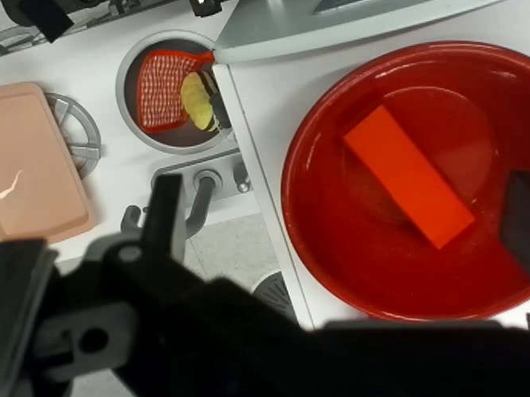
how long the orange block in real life 0.087 m
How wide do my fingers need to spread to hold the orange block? 0.028 m
